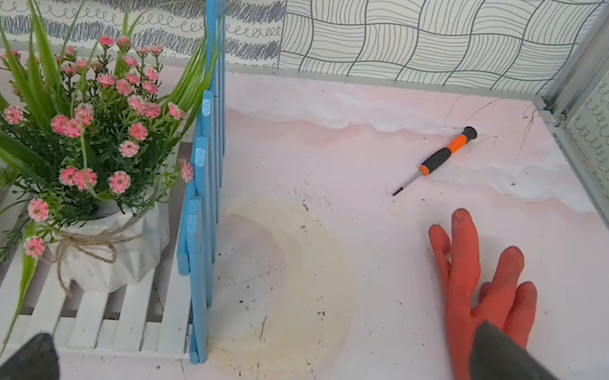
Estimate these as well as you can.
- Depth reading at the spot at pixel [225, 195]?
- 41.8 cm
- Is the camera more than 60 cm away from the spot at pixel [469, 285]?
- no
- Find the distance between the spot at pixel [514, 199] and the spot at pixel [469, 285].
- 15.4 cm
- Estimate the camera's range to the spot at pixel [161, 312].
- 32.9 cm
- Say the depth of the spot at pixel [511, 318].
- 36.3 cm
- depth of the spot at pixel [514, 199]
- 47.9 cm
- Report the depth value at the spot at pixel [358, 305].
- 37.8 cm
